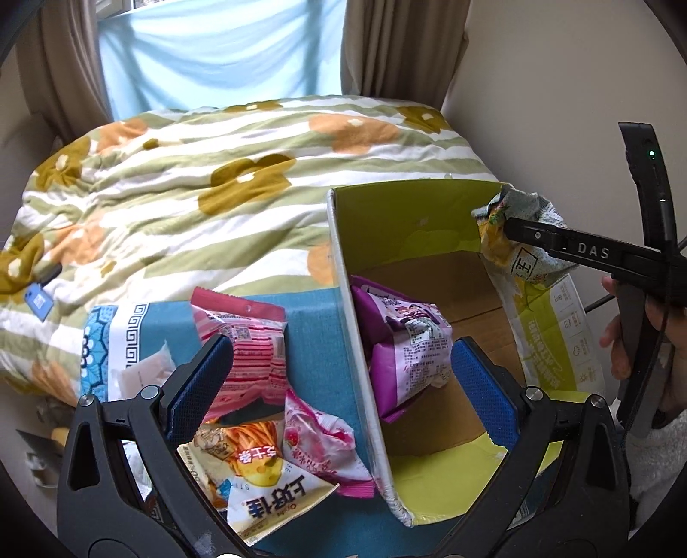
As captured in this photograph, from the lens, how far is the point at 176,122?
0.79m

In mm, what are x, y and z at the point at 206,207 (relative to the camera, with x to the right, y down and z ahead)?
(-345, -142, 595)

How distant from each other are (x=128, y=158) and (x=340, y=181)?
0.76 meters

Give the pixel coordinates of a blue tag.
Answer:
(41, 301)

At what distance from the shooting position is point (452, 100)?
1032 millimetres

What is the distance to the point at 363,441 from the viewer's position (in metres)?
0.23

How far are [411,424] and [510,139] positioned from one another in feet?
3.25

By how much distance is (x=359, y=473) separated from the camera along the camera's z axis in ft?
0.63

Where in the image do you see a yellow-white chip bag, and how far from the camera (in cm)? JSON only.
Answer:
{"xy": [258, 477], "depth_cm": 14.2}

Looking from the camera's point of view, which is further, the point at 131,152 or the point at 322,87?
the point at 322,87

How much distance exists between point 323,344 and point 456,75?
4.304ft

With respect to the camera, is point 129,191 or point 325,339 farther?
point 129,191

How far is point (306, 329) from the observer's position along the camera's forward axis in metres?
0.30

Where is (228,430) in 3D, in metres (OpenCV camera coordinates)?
(-0.096, 0.139, 0.173)

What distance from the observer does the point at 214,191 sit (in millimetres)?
630

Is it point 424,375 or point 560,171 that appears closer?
point 424,375

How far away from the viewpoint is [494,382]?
0.07 metres

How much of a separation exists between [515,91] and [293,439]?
1138 mm

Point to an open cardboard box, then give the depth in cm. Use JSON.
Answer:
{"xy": [344, 275], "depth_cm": 19.4}

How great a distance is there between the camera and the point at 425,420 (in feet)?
0.80
